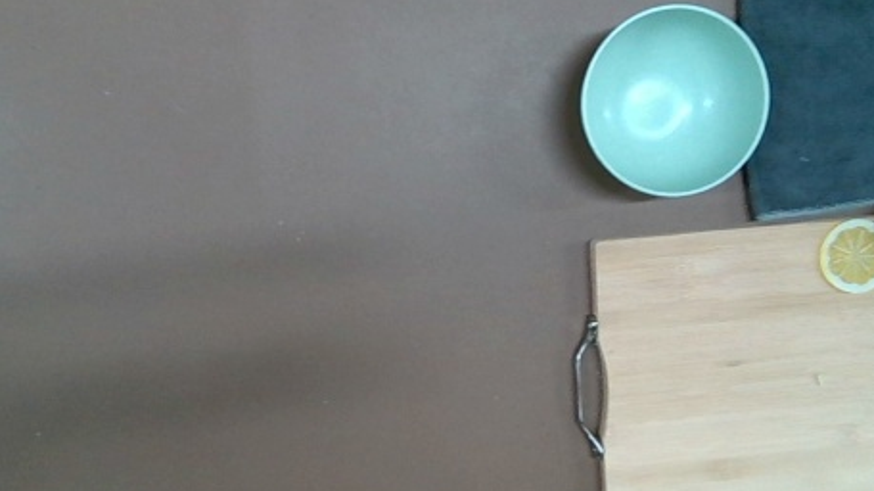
Would a 0.08 meters slot accommodate the green bowl widthwise?
1) Yes
2) No
2

Depth to the green bowl, please.
1) 0.34 meters
2) 1.47 meters
3) 0.91 meters
4) 0.56 meters
4

Let me know the depth of the cutting board.
1) 0.28 meters
2) 0.40 meters
3) 0.58 meters
4) 0.19 meters
3

